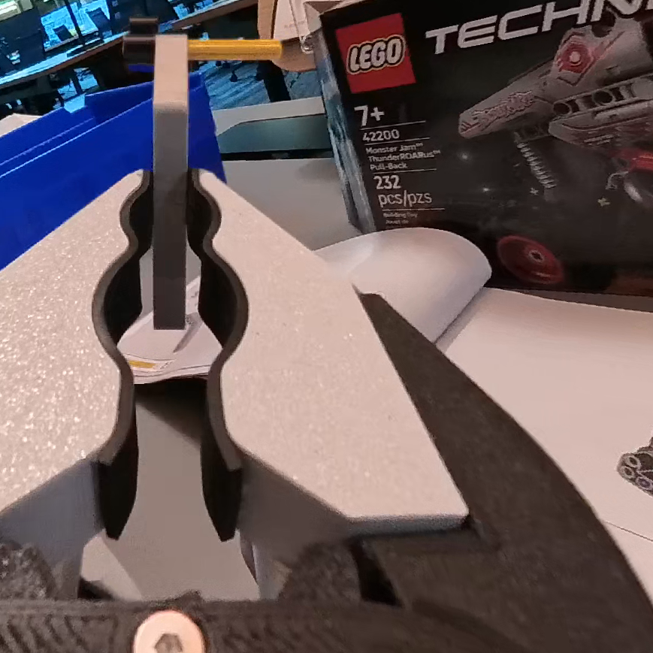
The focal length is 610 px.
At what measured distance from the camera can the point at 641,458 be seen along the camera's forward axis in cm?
21.8

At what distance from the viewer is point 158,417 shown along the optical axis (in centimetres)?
28.3

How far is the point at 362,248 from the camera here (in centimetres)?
29.8

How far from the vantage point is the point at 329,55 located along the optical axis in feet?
0.875

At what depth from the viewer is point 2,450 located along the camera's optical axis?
66mm

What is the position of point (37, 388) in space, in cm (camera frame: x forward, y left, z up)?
(7.3, 3.7, -0.8)

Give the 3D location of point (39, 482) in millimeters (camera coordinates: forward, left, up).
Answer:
(64, 31, -17)

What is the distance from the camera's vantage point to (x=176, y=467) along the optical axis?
254 millimetres

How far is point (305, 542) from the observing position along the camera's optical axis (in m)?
0.073

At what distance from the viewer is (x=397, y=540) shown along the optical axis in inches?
2.74

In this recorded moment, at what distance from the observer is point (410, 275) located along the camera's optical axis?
0.885 ft
